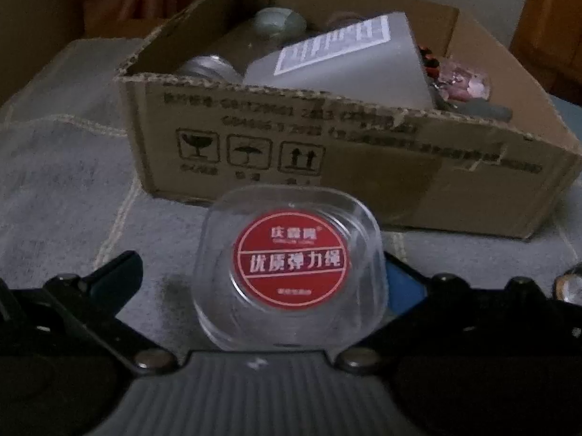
the red round label grasp width: 42 millimetres
depth of the cardboard box: 151 millimetres
